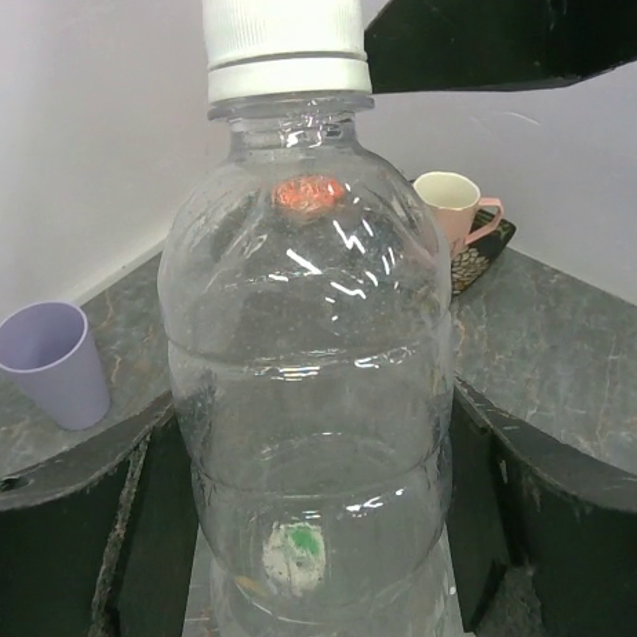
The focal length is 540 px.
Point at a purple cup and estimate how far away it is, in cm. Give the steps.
Position in the image: (43, 346)
Opposite edges: (30, 306), (68, 429)
Apparent span = √((68 − 30)² + (429 − 306)²) = 129 px
Physical span ≈ 13.5 cm
Depth = focal length × physical span ÷ apparent span = 540 × 13.5 ÷ 129 = 56.5 cm
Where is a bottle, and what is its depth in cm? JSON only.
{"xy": [304, 272], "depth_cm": 8.8}
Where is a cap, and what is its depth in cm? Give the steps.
Position in the image: (276, 36)
Opposite edges: (206, 42), (363, 33)
Apparent span = √((363 − 206)² + (42 − 33)²) = 157 px
Physical span ≈ 2.8 cm
Depth = focal length × physical span ÷ apparent span = 540 × 2.8 ÷ 157 = 9.6 cm
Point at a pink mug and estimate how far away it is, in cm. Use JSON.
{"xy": [451, 195], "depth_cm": 69.6}
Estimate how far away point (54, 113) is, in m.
0.592
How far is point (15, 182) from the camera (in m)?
0.591
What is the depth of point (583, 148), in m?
0.696
